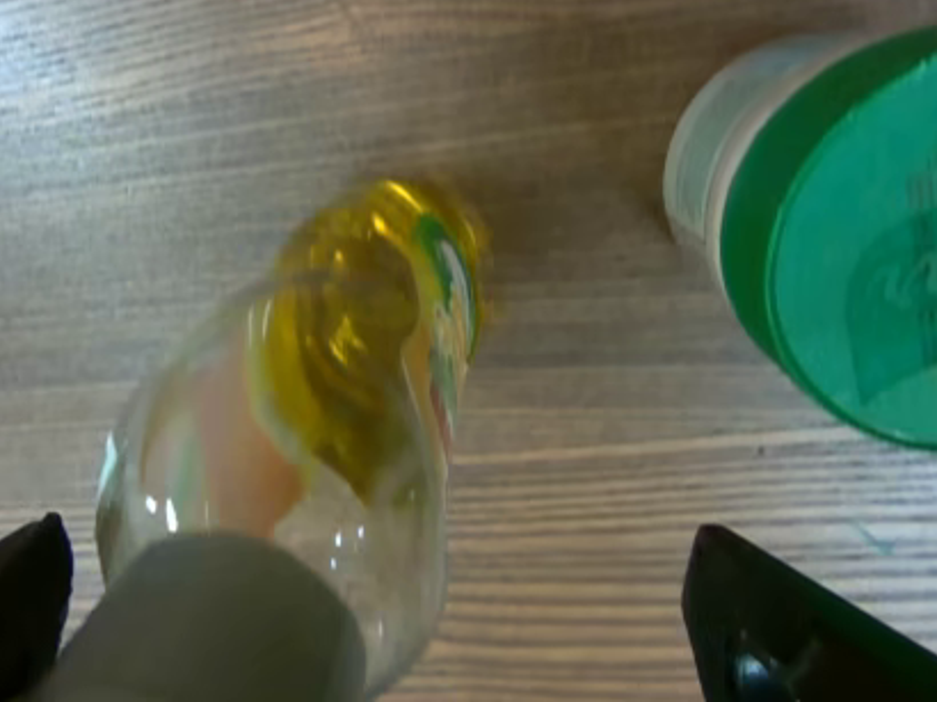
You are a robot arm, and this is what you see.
Q: The gripper needs to line up with the ribbed green lid located at column 919, row 234; what side-to-side move does that take? [cm] Format: JSON Positive means right.
A: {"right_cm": 8.0}
Q: In the gripper frame, how far must I translate up or down so I'm aligned with the ribbed green lid located at column 919, row 234? [cm] Format: JSON Positive means down.
A: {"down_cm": -3.4}
Q: how far ahead along the gripper direction is the ribbed green lid located at column 919, row 234
[cm] Format: JSON
A: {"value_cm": 3.0}
